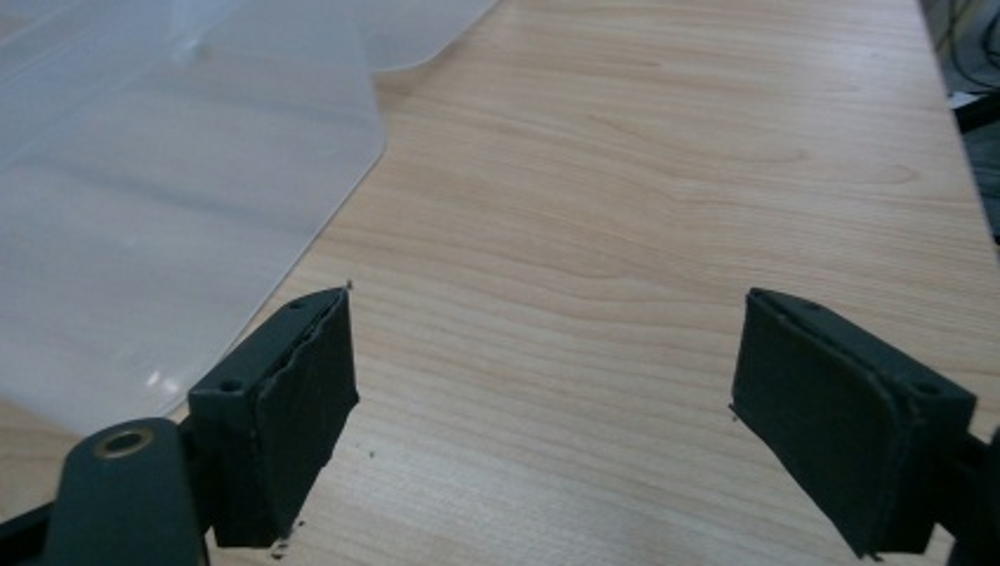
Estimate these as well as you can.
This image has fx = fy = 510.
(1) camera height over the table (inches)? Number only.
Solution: 5.7
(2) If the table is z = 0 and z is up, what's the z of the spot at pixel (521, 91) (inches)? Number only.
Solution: 0.0
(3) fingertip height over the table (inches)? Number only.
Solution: 2.1
